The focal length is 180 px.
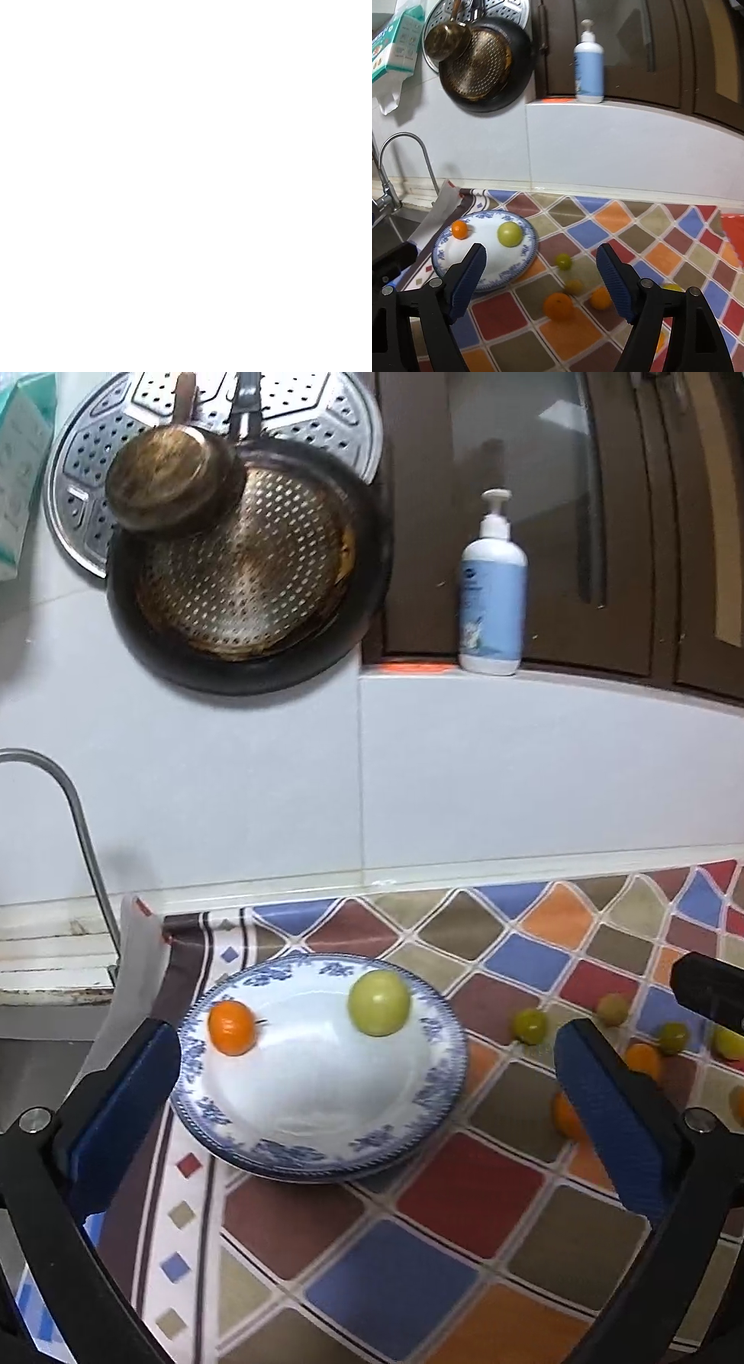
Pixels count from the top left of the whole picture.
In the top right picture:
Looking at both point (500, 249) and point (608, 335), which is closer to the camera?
point (608, 335)

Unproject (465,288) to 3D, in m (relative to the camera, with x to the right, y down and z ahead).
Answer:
(-0.043, 0.048, 0.069)

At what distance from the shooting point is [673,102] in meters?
0.355

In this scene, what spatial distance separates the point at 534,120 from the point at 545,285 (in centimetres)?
31.4

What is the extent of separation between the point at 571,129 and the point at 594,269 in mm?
272

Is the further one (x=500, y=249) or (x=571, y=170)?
(x=571, y=170)

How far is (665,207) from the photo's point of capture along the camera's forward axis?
38.3cm

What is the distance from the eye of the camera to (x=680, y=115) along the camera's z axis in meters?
0.336

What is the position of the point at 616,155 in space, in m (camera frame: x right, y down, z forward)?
(0.126, -0.066, 0.380)

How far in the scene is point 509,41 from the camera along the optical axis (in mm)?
247

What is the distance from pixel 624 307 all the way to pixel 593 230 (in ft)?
1.051

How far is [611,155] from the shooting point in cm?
38.2

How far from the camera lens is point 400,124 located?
39.4cm

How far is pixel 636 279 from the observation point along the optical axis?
0.246 feet

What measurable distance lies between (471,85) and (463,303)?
1.214 ft

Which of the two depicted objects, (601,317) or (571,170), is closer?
(601,317)

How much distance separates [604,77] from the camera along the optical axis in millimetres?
362

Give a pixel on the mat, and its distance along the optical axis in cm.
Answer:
(643, 229), 37.8 cm

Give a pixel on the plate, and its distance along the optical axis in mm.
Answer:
(440, 258), 279 mm
